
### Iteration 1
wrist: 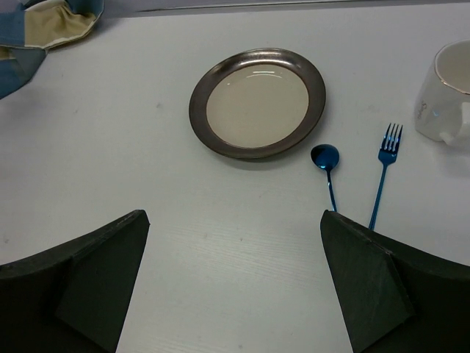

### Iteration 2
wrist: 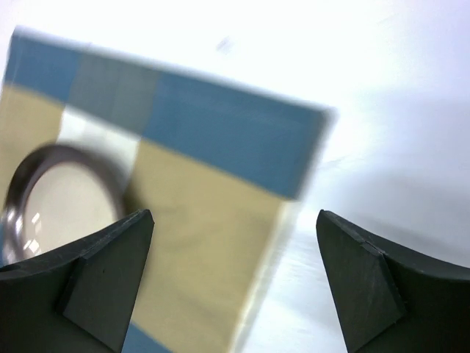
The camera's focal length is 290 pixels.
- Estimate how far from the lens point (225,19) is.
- I'd estimate 28.4cm.
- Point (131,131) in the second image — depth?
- Estimated at 32.8cm.
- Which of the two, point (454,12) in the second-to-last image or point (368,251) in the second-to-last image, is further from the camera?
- Point (454,12) in the second-to-last image sits farther back.
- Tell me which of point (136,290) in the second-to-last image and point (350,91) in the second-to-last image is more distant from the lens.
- Point (350,91) in the second-to-last image, I'd say.
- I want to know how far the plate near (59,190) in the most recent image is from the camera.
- Its depth is about 36.3cm.
